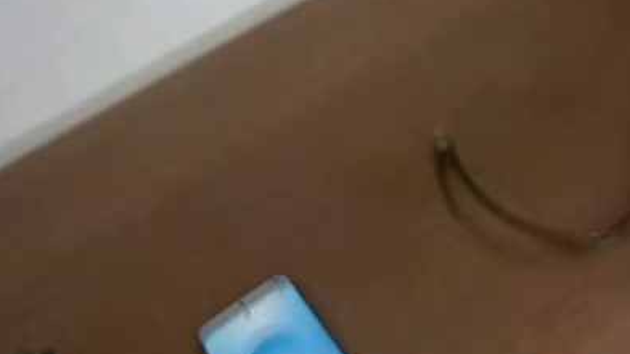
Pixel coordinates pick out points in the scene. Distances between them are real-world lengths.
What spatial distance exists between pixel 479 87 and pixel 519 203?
11.9 cm

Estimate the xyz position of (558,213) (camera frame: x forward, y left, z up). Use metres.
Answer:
(0.363, -0.169, -0.025)

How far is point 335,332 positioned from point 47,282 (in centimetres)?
23.3

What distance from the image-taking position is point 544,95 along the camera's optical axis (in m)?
0.43

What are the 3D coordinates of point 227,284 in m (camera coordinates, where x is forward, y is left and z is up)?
(0.373, 0.063, -0.077)

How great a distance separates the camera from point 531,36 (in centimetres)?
47.1

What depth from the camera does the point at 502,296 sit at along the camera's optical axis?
0.33 m

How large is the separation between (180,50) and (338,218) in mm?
267

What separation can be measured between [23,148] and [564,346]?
1.608 feet

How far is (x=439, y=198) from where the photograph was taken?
15.21 inches

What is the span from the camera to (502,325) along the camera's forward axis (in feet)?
1.06

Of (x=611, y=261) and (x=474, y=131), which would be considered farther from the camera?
(x=474, y=131)

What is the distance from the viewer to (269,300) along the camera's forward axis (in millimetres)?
355

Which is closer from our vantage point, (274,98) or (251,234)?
(251,234)

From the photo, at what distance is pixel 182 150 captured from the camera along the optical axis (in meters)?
0.46

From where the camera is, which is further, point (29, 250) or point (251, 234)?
point (29, 250)

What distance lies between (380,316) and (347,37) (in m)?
0.28

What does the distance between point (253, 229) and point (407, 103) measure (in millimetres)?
169

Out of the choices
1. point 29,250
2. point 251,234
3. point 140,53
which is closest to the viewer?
point 251,234

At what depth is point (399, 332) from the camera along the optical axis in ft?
1.09

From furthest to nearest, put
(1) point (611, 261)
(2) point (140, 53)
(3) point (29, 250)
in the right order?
(2) point (140, 53) → (3) point (29, 250) → (1) point (611, 261)

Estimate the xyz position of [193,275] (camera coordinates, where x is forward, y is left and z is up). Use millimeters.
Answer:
(383, 90, -74)

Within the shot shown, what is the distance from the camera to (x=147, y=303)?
1.231 ft
